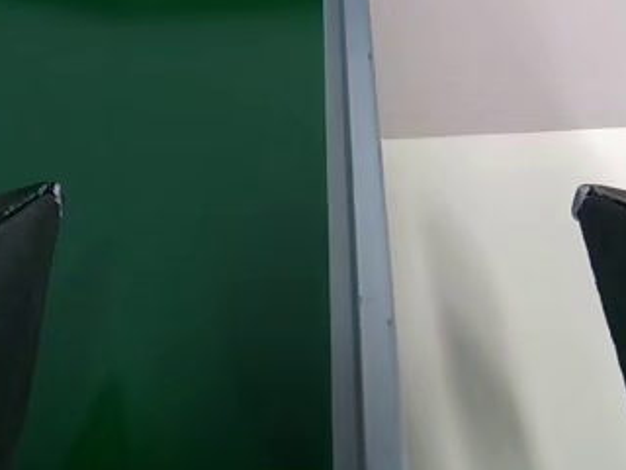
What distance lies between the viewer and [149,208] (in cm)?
12.2

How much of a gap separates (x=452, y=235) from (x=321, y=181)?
0.088 metres

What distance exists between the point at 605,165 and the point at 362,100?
0.368 ft

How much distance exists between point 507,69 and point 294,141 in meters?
0.140

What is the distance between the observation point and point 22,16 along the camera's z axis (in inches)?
5.97

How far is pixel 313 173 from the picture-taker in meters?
0.131

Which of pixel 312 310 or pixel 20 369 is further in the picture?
pixel 312 310

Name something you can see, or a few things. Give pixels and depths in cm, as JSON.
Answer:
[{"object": "green conveyor belt", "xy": [202, 96], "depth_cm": 13.9}]

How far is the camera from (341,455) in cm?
10.7

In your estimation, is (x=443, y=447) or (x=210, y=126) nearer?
(x=210, y=126)

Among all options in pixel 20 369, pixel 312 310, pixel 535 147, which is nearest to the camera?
pixel 20 369

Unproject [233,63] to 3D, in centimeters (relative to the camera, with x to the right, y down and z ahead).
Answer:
(-1.5, -3.3, 14.6)

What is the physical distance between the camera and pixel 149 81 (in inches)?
5.54

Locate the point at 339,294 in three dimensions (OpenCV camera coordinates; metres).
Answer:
(0.004, 0.009, 0.121)

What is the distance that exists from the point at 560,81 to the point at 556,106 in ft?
0.038

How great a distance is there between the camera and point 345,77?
146 mm

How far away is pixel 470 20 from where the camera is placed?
26.4 centimetres

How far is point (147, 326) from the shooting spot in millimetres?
110
